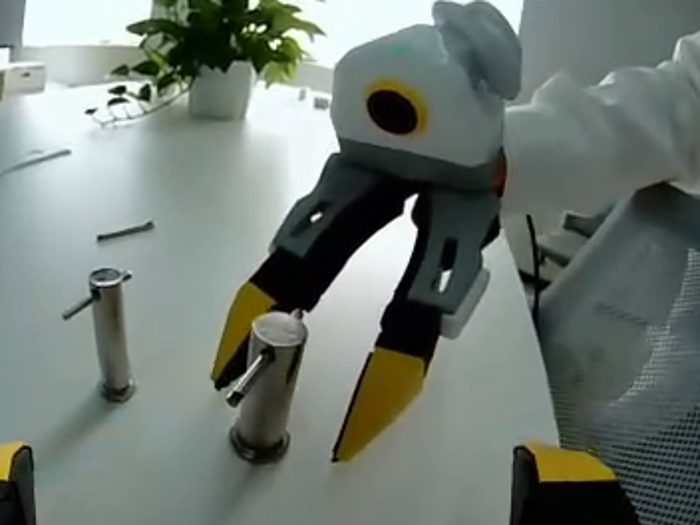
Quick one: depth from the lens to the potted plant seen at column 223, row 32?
The potted plant seen at column 223, row 32 has a depth from the camera of 70.0 centimeters.
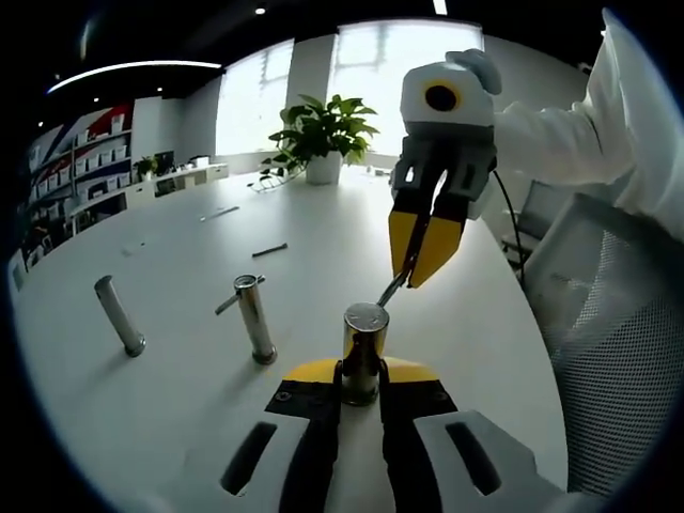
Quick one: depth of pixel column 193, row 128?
Pixel column 193, row 128 has a depth from the camera of 315.7 centimeters.
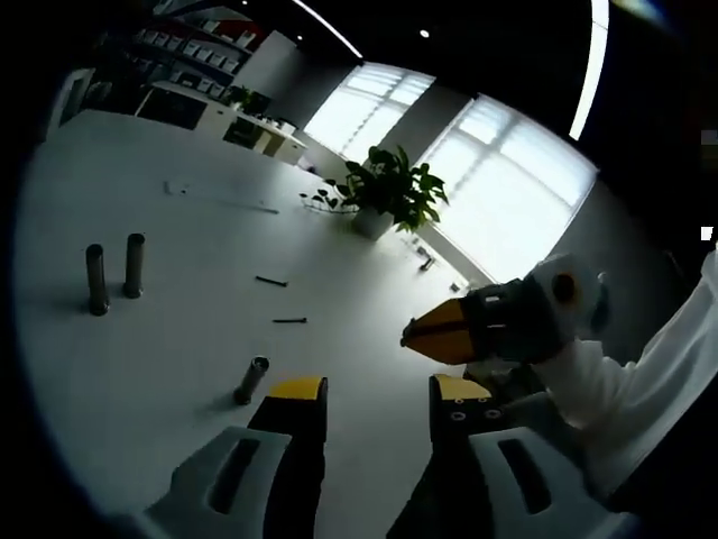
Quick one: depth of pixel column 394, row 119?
Pixel column 394, row 119 has a depth from the camera of 279.1 centimeters.
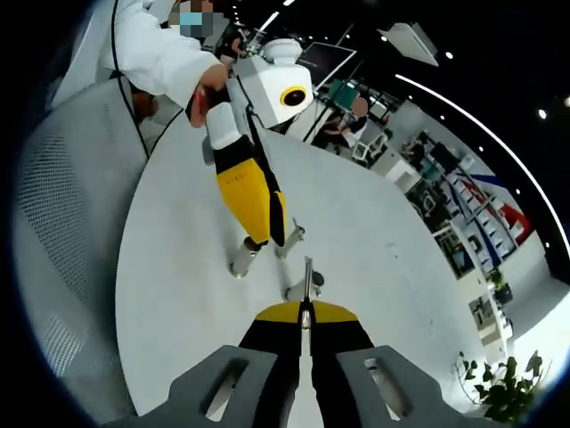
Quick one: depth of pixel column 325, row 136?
Pixel column 325, row 136 has a depth from the camera of 228.0 centimeters.
